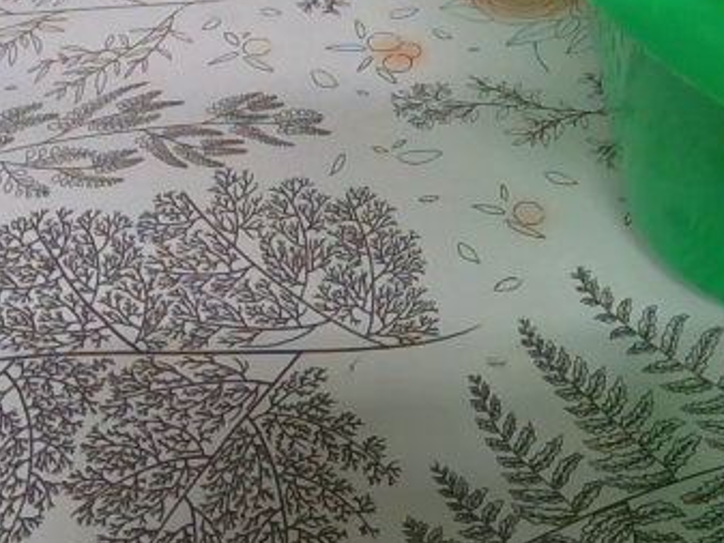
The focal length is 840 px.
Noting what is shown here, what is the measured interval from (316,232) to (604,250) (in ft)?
0.225

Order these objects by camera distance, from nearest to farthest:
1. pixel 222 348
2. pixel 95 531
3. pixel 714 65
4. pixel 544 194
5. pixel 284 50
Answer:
pixel 714 65 < pixel 95 531 < pixel 222 348 < pixel 544 194 < pixel 284 50

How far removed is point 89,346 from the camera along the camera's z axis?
0.187m

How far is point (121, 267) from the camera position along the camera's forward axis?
19.8cm

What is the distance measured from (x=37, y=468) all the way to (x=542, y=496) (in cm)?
9.9

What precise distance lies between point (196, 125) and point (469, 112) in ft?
0.241

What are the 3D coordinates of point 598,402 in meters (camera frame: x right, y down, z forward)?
(0.049, 0.027, 0.177)

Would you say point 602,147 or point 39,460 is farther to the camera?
point 602,147

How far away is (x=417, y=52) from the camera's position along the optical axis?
237 millimetres

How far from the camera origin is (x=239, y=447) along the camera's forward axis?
0.569 feet

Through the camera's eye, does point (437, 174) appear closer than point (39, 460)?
No

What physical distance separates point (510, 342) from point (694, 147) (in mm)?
61

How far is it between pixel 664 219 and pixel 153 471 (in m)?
0.116

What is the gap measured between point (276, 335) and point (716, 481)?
0.094 m

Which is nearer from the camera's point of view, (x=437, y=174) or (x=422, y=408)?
(x=422, y=408)

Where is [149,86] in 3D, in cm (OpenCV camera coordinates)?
(-5.9, -5.2, 23.1)

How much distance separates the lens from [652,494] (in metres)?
0.166

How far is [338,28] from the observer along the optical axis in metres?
0.244

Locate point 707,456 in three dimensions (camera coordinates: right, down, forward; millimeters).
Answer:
(69, 37, 170)

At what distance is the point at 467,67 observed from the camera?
0.233 meters

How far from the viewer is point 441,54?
0.236 metres

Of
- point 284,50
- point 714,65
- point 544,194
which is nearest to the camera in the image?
point 714,65

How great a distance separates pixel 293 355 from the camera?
185 millimetres
